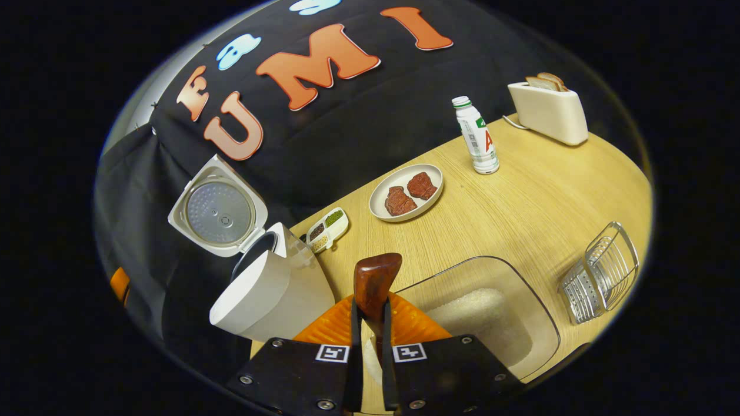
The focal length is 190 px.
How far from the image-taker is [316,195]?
83.5 cm

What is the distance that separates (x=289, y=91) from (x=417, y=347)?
2.509 feet

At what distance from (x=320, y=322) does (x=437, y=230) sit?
1.002ft

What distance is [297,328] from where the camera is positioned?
227 millimetres

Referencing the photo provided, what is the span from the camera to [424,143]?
2.146 ft

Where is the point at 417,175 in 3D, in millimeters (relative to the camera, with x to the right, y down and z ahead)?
(132, -104, 512)

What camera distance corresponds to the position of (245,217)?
475mm

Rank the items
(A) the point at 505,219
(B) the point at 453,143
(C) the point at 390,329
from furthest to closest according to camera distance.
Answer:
(B) the point at 453,143, (A) the point at 505,219, (C) the point at 390,329

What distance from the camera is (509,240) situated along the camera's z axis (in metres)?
0.235

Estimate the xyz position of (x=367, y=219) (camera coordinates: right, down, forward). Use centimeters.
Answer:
(-0.7, 3.6, 52.7)

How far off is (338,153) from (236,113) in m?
0.498

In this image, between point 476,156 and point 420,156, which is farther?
point 420,156

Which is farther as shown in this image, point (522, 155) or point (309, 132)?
point (309, 132)

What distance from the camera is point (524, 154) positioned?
32.5 cm

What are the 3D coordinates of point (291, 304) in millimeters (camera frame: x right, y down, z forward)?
(-114, 158, 224)

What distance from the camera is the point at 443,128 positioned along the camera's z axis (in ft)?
1.990

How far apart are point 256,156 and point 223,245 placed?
45.1 cm

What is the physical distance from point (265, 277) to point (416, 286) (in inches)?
9.07

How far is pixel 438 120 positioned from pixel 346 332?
0.719 m

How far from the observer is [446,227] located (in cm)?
34.1

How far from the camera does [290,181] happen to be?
78.1 centimetres

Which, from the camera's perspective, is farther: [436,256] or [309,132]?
[309,132]

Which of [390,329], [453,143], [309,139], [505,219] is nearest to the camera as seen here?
[390,329]
